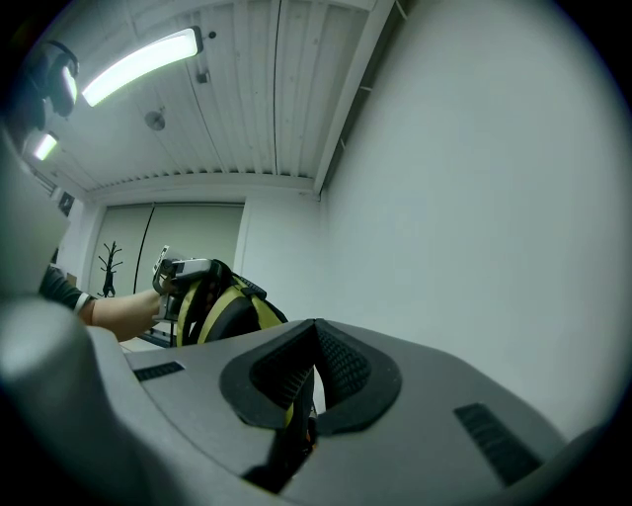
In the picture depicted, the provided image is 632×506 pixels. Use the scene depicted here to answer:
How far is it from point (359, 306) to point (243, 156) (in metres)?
1.94

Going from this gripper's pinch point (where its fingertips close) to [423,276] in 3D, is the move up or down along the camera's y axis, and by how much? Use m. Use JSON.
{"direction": "down", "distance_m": 0.046}

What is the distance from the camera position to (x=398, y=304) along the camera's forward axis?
0.57m

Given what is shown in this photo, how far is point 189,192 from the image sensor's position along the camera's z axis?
1.53m

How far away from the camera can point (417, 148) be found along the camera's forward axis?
50.1 centimetres

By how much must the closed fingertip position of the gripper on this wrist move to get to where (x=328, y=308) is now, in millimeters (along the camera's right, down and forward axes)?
(112, 521, 1271)

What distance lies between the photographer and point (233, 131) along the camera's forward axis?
3.852 feet

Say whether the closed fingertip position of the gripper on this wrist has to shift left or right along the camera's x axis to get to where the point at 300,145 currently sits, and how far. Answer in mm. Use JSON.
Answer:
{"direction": "left", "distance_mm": 176}

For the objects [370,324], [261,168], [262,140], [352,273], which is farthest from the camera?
[261,168]

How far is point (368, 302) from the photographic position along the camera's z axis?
0.79 metres

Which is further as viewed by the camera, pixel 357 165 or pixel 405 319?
pixel 357 165

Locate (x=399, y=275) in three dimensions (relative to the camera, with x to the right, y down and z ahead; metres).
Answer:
(0.357, 0.113, 0.597)

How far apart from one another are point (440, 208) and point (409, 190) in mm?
193

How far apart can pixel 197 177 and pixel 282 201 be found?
4.087ft

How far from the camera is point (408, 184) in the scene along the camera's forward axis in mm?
575

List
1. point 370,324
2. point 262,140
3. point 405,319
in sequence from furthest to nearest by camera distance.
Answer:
point 262,140
point 370,324
point 405,319

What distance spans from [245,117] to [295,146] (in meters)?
0.60

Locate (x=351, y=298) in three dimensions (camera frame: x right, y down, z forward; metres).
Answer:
(0.233, 0.344, 0.993)

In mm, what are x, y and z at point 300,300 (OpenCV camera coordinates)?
(-169, 521, 1454)

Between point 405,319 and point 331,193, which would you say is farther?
point 331,193

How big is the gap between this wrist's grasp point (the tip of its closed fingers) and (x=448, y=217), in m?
0.54

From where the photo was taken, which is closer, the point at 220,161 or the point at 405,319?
the point at 405,319

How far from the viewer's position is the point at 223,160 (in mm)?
1488

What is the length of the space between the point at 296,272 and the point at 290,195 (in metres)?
0.99

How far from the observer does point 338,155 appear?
1584 mm

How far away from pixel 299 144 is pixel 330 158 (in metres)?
0.37

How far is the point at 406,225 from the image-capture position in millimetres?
588
